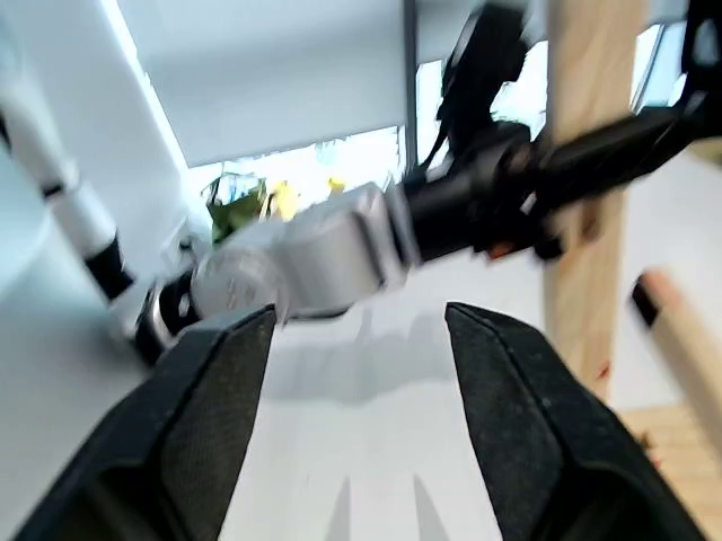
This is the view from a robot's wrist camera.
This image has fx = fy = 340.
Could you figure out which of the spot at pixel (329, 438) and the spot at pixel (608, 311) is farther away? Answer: The spot at pixel (329, 438).
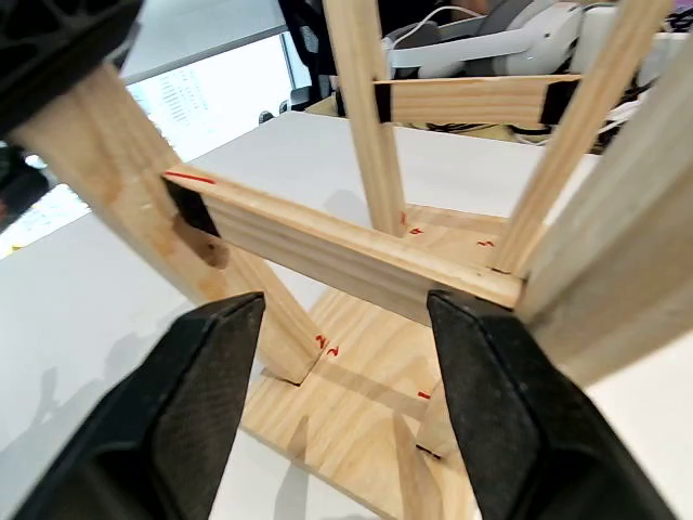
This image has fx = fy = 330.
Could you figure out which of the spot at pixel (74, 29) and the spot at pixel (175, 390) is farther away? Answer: The spot at pixel (74, 29).
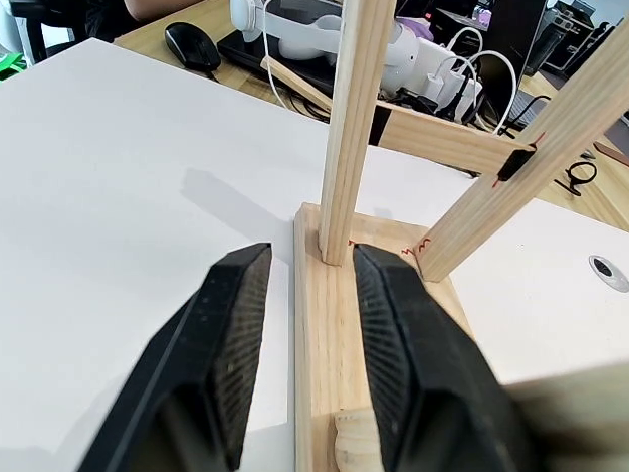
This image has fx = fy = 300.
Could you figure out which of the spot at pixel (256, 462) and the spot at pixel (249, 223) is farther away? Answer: The spot at pixel (249, 223).
